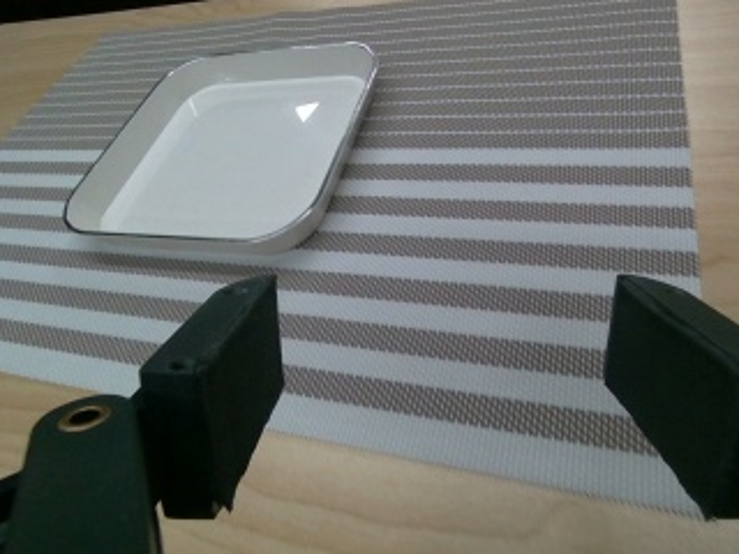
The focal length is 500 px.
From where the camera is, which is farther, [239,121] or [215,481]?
[239,121]

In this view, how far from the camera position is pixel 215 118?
32.3 cm

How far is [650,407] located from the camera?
0.082 meters

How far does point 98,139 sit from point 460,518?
0.332 meters

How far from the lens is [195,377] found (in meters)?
0.067

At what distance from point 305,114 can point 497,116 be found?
113 millimetres

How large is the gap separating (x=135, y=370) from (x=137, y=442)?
0.579ft

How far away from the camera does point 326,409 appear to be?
0.611 ft

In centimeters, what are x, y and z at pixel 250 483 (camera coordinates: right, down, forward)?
(-4.1, 7.2, 17.8)

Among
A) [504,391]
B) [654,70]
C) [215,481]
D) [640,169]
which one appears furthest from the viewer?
[654,70]

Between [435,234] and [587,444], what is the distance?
105 millimetres

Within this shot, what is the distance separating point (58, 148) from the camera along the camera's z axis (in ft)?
1.167

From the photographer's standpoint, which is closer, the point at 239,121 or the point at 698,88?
the point at 698,88

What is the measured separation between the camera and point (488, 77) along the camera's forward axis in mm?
273

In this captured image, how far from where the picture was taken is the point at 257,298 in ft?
0.290

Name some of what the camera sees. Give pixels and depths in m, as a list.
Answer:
- dish (227, 155): 0.296 m
- placemat (516, 231): 0.208 m

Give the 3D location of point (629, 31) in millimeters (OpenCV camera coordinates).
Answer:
(142, -134, 263)

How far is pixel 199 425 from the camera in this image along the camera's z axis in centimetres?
6.9
